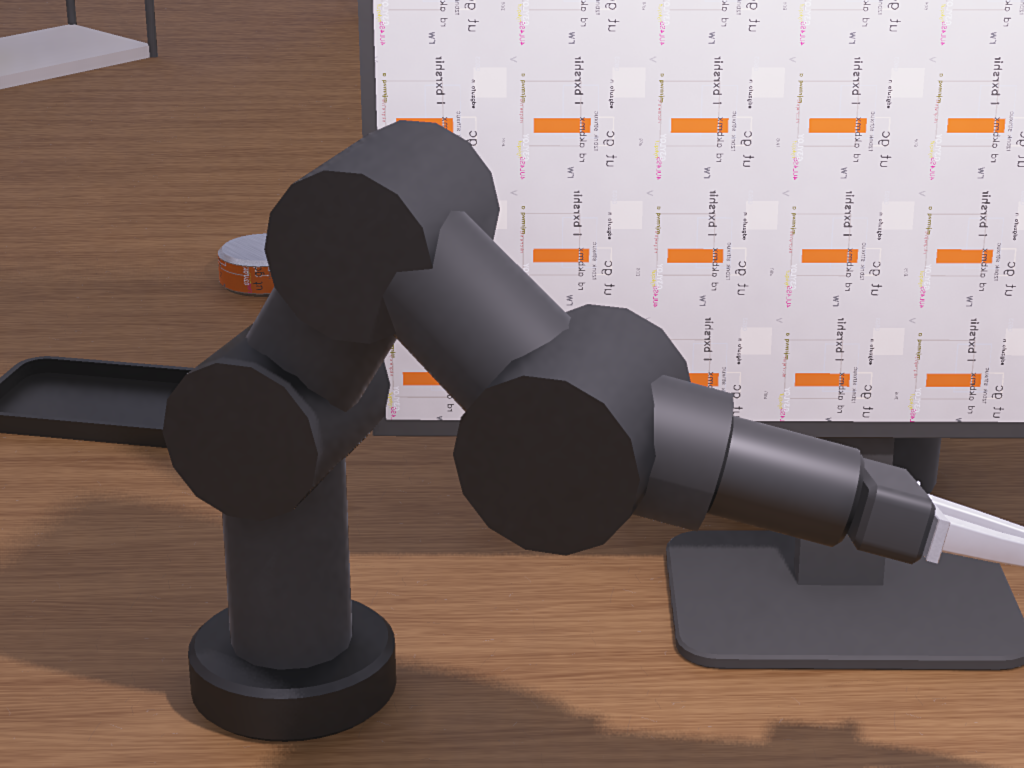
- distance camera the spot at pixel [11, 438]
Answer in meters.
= 1.5
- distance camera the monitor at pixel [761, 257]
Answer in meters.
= 1.2
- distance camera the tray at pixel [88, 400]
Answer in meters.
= 1.6
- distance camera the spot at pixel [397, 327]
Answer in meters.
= 1.0
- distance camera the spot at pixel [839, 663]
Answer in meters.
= 1.2
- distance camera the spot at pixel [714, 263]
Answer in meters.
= 1.2
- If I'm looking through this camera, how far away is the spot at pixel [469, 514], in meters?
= 1.4
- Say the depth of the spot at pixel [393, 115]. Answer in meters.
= 1.2
